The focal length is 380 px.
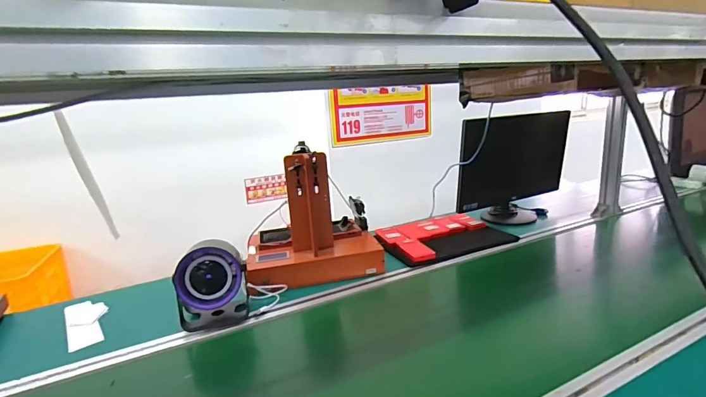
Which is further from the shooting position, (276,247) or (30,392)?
(276,247)

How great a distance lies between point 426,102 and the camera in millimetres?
2042

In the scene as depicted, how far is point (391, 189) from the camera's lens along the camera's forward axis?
213.0 cm

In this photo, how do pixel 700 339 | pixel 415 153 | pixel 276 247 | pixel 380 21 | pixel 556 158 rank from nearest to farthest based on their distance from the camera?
pixel 380 21
pixel 700 339
pixel 276 247
pixel 556 158
pixel 415 153

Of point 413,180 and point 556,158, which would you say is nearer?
point 556,158

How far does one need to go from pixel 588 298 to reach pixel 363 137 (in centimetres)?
120.2

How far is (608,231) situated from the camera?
120.6 cm

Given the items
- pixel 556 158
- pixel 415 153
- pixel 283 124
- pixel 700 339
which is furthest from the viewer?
pixel 283 124

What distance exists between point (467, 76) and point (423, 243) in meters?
0.492

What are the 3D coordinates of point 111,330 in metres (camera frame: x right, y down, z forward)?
(-0.469, 0.257, 0.742)

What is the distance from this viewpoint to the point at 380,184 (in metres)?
2.087

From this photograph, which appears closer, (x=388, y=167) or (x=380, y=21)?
(x=380, y=21)

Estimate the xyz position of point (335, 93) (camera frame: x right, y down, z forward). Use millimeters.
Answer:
(-82, -496, 1805)

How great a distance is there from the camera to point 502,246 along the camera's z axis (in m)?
1.016

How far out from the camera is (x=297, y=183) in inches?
34.10

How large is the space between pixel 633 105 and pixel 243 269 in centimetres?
68.9

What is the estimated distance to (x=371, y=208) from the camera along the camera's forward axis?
6.890ft

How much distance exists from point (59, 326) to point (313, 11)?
0.887 m

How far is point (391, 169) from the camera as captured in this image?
6.862ft

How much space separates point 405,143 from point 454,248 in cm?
117.4

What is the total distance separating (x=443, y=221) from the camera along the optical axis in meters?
1.146

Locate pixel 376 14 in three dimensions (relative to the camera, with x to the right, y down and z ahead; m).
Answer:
(0.019, -0.151, 0.312)

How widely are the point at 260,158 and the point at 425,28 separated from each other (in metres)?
2.576
